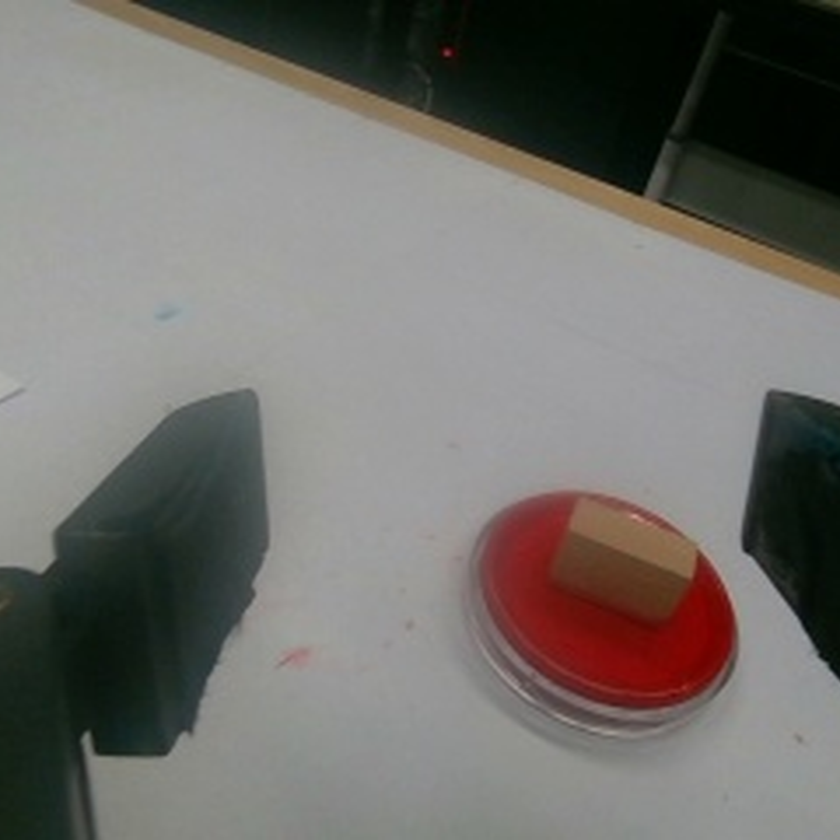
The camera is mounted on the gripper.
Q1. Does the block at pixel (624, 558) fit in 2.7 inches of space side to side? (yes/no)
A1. Yes

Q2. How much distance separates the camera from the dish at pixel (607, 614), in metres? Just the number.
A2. 0.215

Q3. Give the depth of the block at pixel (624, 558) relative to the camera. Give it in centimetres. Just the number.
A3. 20.4

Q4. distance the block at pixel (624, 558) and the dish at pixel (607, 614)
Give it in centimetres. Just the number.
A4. 2.1

